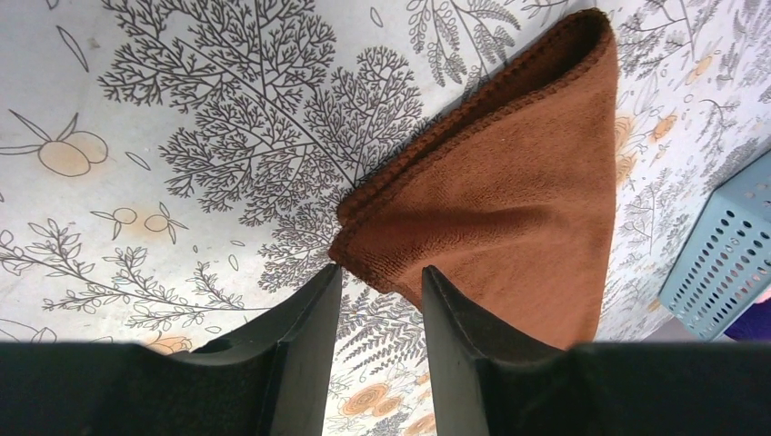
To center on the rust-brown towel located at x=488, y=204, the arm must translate right.
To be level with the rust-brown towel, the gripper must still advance 1.8 in.
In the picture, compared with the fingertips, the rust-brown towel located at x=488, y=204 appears higher.
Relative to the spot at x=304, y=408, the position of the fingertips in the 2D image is higher.
